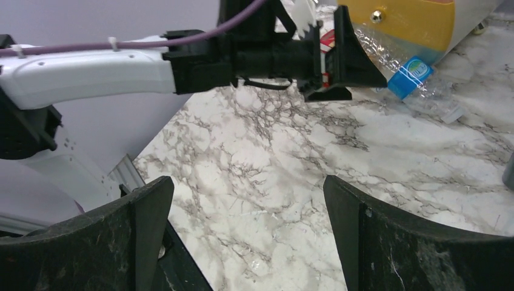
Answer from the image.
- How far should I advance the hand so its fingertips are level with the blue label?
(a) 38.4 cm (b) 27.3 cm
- b
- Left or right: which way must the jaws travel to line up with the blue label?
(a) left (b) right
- b
